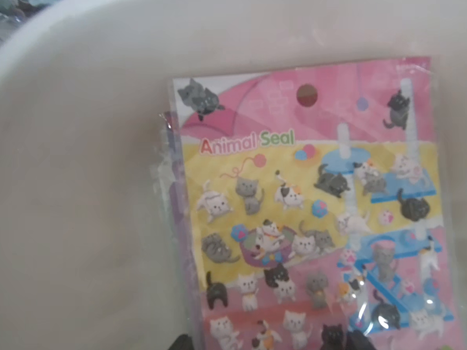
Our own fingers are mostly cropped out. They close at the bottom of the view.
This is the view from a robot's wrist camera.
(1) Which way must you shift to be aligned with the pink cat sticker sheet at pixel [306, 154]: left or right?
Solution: right
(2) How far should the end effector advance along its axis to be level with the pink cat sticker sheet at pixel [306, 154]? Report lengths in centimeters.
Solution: 2.8 centimeters
